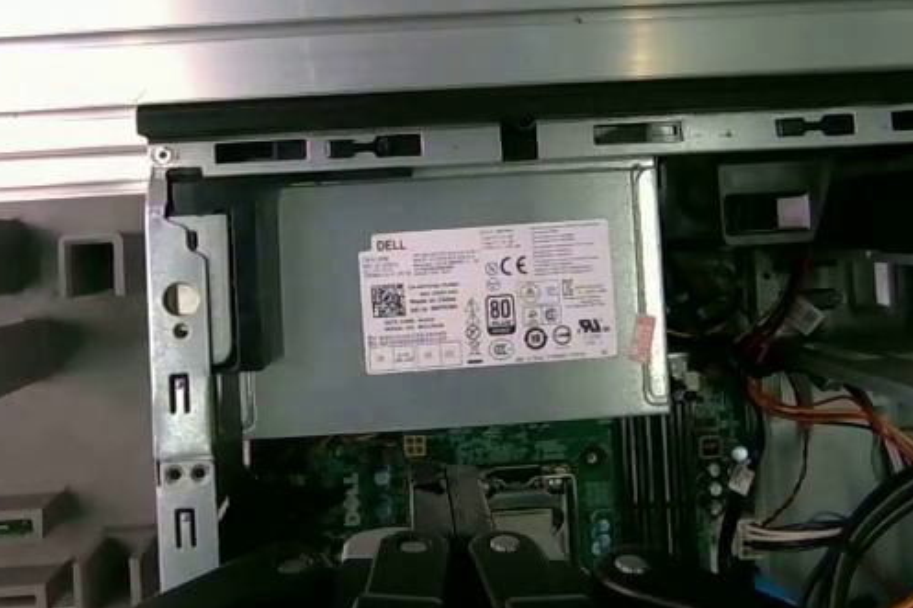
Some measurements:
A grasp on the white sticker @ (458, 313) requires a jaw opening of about 0.04 metres.
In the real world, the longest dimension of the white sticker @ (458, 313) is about 0.08 metres.
